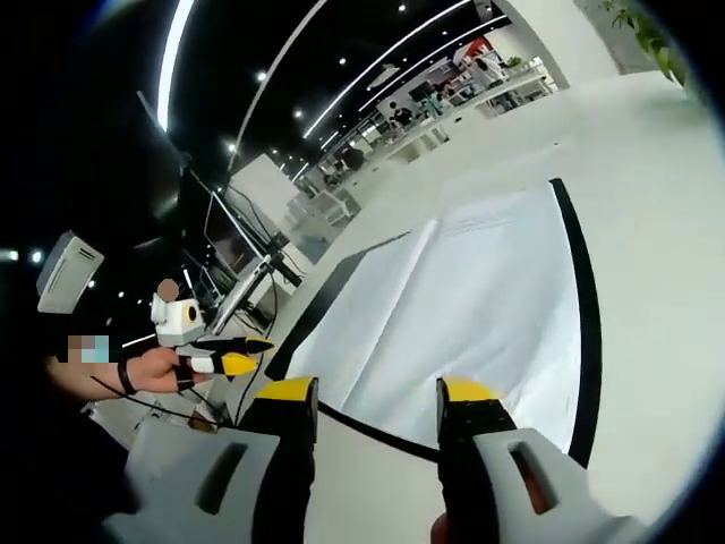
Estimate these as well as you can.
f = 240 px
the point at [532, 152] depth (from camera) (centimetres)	31.1
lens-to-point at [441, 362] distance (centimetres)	16.7
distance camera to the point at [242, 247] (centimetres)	61.4
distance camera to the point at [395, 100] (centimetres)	443.8
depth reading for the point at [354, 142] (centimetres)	470.7
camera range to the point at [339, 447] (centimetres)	17.3
